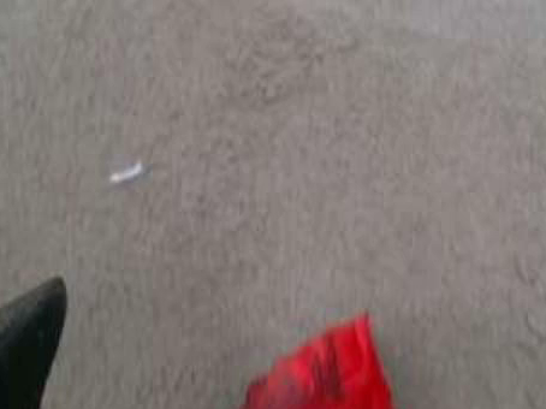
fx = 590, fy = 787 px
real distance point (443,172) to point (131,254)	0.13 m.
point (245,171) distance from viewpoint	0.24 m.
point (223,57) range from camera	0.27 m.
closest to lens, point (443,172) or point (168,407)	Point (168,407).
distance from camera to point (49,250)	0.23 m.
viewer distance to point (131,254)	0.23 m.
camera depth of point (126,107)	0.26 m.
